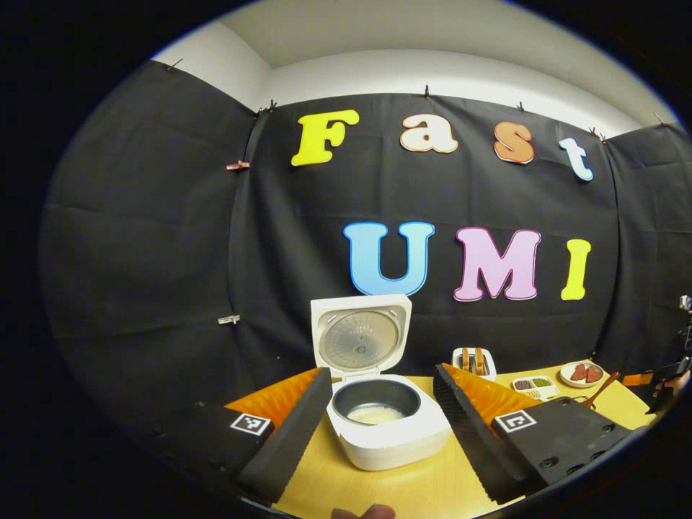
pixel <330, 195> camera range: 887 millimeters
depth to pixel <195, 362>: 657 millimeters
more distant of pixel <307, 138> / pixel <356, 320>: pixel <307, 138>
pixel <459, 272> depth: 775 millimeters
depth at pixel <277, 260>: 924 millimeters
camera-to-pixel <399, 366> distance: 843 millimeters
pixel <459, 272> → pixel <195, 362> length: 1078 millimeters
